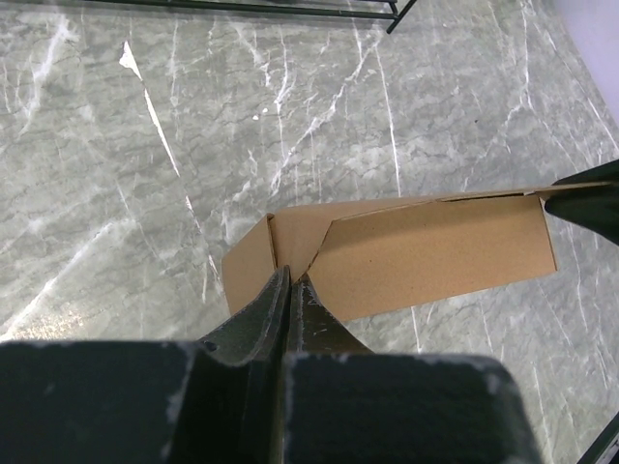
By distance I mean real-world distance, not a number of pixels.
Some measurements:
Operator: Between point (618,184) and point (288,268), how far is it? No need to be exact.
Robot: 19cm
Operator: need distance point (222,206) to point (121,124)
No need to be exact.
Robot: 8cm
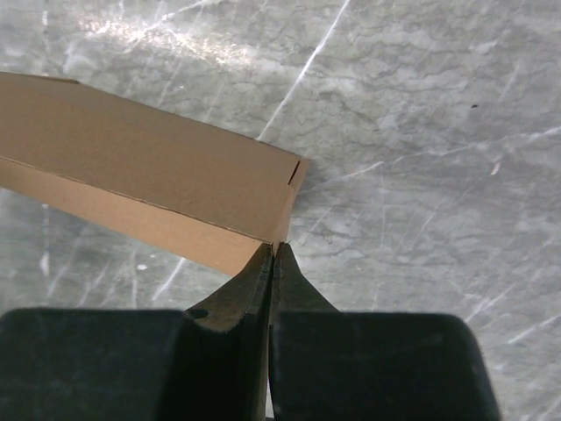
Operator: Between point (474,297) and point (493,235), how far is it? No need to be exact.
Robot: 6cm
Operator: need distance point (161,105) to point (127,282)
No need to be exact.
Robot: 16cm
